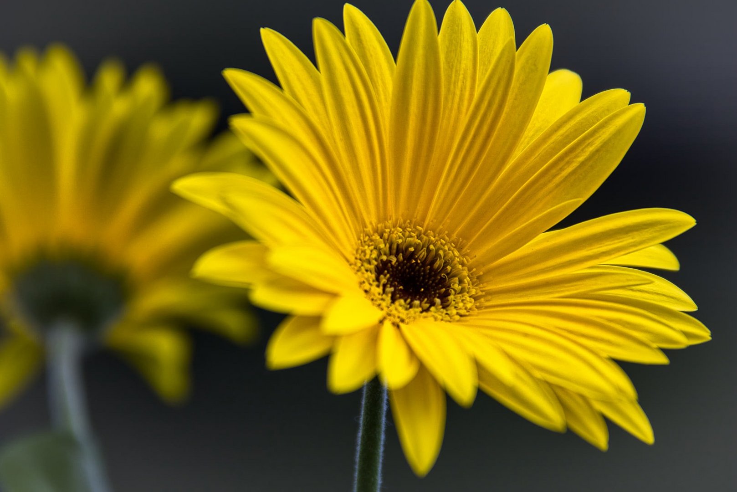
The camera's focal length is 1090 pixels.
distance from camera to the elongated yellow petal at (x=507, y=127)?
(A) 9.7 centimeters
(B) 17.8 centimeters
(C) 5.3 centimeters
B
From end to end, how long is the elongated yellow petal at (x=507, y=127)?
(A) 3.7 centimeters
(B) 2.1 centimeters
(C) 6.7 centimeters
A
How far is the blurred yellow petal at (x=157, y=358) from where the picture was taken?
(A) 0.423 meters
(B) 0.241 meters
B
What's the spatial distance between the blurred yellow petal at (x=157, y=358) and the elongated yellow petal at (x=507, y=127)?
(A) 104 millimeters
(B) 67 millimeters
A
